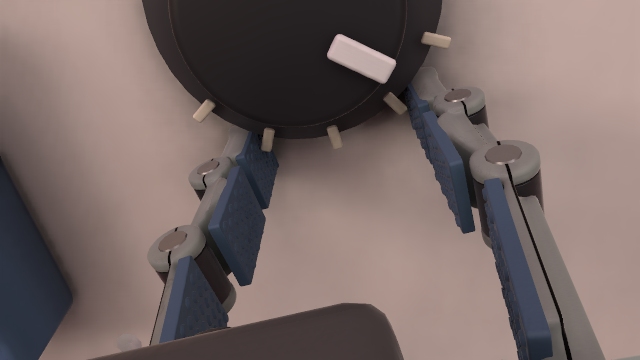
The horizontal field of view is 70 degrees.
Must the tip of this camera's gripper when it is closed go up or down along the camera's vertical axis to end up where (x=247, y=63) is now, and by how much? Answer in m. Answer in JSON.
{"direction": "up", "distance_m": 0.022}

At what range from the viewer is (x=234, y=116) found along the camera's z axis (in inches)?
6.82

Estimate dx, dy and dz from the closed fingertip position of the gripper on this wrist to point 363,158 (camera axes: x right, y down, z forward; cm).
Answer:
(1.3, 0.4, 2.9)

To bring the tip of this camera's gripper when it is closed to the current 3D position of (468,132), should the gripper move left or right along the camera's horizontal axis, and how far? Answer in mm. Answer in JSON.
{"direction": "right", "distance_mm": 35}

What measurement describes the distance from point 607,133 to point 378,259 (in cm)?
11.7

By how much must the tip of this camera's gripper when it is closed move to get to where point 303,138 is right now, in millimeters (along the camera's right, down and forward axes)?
(-13, -3, 6)

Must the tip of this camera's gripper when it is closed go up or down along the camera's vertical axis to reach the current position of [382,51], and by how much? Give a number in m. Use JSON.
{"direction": "up", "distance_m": 0.025}

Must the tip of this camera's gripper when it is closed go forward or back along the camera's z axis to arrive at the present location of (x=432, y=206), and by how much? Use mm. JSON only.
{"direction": "forward", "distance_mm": 43}

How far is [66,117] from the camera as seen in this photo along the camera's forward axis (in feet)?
0.627

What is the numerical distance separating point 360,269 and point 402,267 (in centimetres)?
2.2

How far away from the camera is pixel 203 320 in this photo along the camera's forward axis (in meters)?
0.111

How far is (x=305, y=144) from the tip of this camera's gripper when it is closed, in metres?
0.029

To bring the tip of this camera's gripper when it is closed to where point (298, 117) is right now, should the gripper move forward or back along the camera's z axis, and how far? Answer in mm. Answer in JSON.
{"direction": "back", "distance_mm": 24}

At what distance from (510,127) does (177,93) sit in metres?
0.140

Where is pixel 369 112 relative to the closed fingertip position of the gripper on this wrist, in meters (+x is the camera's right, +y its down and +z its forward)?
(0.012, -0.012, 0.000)

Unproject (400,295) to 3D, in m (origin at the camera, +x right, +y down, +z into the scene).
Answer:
(0.044, 0.062, 0.246)

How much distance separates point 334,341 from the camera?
0.031m

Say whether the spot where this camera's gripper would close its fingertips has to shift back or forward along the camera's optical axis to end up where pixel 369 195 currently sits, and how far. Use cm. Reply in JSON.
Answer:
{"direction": "forward", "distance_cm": 4.0}

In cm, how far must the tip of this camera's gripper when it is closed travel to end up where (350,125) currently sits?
1.0

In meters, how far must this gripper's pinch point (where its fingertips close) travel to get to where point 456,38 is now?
0.061
